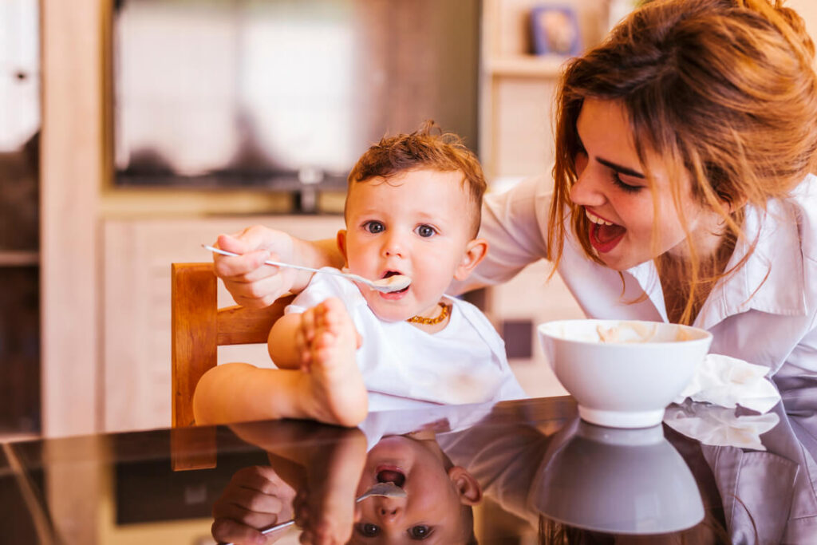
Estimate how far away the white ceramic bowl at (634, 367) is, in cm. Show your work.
Edge pixels: (538, 336), (711, 342)
Physical size: about 15.0 cm
Apparent size = sqrt((711 - 538)^2 + (342 - 336)^2) = 173 px
Focal length: about 790 px
Depth = focal length * physical size / apparent size = 790 * 15.0 / 173 = 68.5 cm
